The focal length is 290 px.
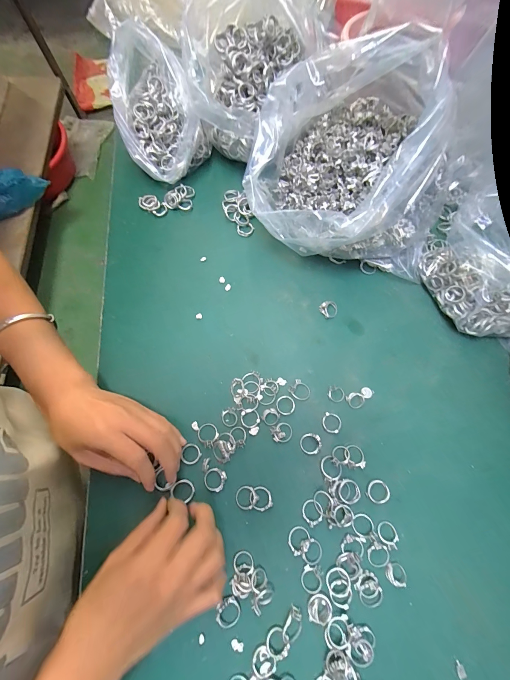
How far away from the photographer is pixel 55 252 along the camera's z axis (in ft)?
3.968

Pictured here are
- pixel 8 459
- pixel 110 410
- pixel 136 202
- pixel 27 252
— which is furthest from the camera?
pixel 27 252

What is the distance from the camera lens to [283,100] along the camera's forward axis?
0.997 ft

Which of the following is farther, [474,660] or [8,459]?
[474,660]

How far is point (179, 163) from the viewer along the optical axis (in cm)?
39.7

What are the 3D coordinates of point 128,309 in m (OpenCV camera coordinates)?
(-0.157, -0.038, 0.356)

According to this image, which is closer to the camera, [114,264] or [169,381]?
[169,381]

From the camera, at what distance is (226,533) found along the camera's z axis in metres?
0.276

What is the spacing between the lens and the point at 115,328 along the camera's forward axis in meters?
0.346

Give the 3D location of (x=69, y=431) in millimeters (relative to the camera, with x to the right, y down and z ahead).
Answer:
(-160, 79, 247)

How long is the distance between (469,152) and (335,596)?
548 millimetres

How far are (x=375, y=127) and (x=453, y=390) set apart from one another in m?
0.319

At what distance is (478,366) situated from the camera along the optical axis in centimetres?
34.3

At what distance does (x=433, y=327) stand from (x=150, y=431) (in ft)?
1.142

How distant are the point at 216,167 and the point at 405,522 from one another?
51.9 centimetres

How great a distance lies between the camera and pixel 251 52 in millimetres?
377

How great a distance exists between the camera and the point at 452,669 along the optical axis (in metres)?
0.251

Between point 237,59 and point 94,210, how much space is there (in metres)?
1.162

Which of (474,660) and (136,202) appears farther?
(136,202)

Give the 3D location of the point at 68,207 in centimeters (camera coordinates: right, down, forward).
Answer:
(-82.8, -58.6, 127.0)

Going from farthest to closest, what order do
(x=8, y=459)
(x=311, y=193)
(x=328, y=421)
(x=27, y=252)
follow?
(x=27, y=252) → (x=311, y=193) → (x=328, y=421) → (x=8, y=459)

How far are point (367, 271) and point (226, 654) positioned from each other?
427 mm

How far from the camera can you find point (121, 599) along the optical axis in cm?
19.8
